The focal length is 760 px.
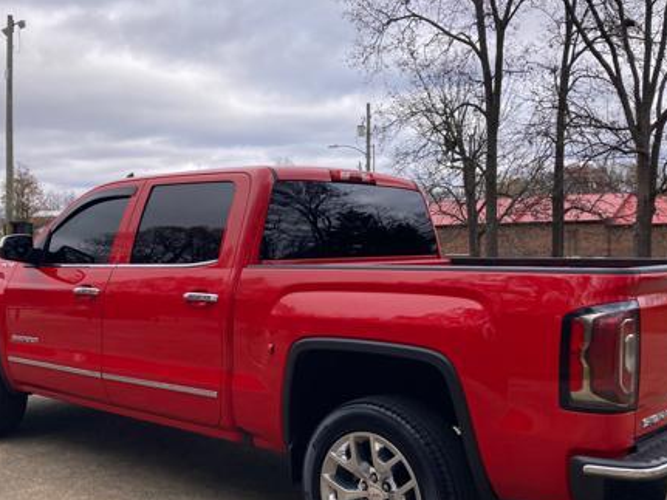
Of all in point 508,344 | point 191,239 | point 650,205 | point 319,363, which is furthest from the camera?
point 650,205

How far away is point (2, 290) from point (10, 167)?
2011 cm

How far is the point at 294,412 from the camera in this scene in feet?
11.9

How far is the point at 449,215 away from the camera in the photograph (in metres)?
29.1

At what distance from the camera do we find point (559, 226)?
851 inches

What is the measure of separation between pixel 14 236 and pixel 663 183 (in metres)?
17.9

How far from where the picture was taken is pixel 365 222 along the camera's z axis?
14.9 ft

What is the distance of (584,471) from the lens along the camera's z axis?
266cm

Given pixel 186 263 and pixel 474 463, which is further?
pixel 186 263

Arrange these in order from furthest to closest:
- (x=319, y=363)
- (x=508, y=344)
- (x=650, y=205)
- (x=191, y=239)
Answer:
(x=650, y=205) > (x=191, y=239) > (x=319, y=363) > (x=508, y=344)

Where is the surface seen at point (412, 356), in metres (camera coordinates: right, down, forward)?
(0.32, 0.44, 3.08)

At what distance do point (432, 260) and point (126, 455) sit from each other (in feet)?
8.19

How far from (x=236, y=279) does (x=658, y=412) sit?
204 centimetres

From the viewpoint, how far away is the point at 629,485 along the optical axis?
2717mm

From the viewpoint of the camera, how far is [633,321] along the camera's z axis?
106 inches

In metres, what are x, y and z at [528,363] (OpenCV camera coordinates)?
(0.72, 0.42, 2.77)

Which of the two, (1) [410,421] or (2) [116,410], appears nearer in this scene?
(1) [410,421]

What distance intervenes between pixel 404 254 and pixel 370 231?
0.33 m

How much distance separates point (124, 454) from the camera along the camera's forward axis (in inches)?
207

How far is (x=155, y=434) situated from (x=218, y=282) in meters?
2.40

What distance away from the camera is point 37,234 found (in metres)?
5.22

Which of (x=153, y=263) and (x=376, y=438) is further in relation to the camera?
(x=153, y=263)

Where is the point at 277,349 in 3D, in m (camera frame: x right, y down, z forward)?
(-0.26, 0.47, 3.58)
